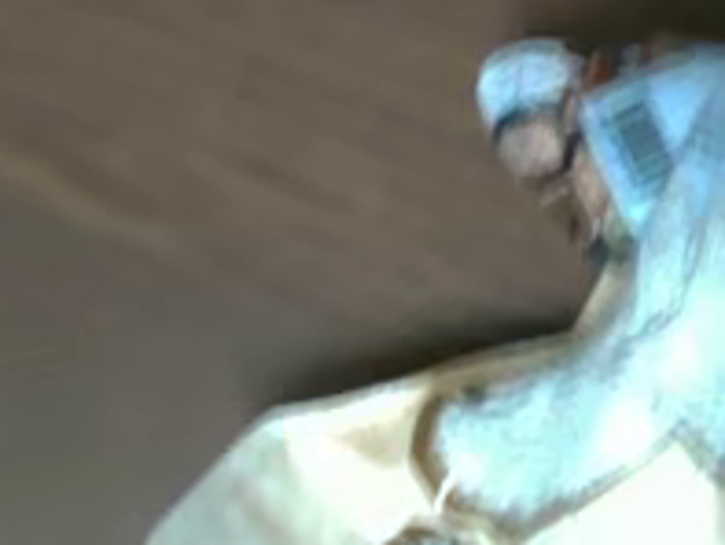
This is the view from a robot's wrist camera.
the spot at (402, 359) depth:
32.6 cm.
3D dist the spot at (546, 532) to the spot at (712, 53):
12.3 cm.
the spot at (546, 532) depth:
28.9 cm.
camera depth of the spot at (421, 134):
33.1 cm.
